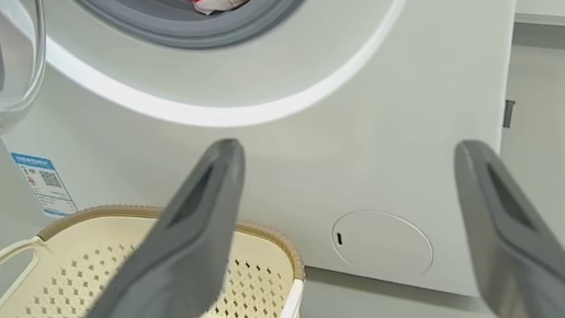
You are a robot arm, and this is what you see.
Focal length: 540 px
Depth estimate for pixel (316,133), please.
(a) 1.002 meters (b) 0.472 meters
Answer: b
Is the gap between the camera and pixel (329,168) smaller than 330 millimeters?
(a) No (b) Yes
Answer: a
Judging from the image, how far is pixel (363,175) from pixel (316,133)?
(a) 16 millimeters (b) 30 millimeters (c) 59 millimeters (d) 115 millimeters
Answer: c
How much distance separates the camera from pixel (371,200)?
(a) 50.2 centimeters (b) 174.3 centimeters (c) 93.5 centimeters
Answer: a
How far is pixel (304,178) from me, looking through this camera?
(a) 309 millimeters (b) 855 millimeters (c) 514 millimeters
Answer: c
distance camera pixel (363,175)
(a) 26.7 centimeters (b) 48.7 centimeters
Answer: b
